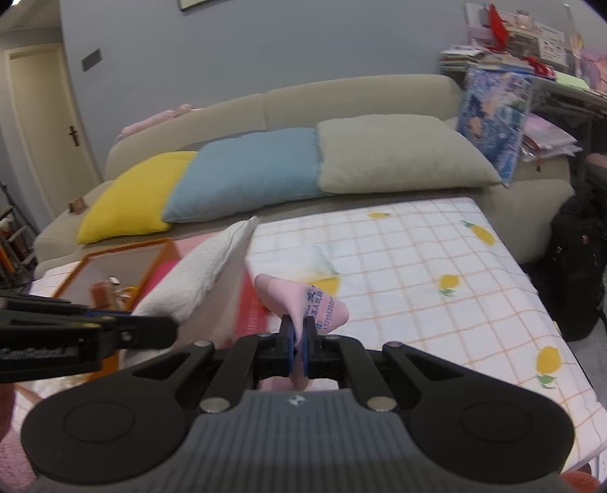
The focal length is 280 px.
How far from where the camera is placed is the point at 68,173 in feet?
7.055

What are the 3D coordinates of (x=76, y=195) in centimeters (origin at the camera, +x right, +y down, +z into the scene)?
(-236.5, -63.6, 228.1)

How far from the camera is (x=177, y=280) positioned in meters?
0.153

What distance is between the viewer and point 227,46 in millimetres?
1139

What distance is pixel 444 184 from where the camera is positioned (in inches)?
22.87

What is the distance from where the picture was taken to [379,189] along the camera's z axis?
24.05 inches

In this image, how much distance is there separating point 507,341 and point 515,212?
529mm

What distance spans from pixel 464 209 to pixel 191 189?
25.84 inches

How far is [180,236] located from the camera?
69.1cm

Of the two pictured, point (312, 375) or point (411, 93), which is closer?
point (312, 375)

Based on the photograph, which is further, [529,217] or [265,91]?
[265,91]

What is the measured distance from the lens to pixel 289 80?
1252mm

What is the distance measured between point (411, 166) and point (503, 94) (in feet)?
1.331

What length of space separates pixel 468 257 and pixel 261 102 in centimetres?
115.6

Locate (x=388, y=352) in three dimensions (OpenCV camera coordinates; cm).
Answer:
(2.9, 3.2, 8.7)

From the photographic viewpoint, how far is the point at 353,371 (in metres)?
0.072

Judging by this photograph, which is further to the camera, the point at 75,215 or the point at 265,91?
the point at 265,91

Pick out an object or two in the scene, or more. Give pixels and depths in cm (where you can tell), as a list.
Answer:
- pink cloth (303, 300): 13.8 cm
- black bag (576, 266)
- pineapple-print cloth (436, 266): 41.2 cm
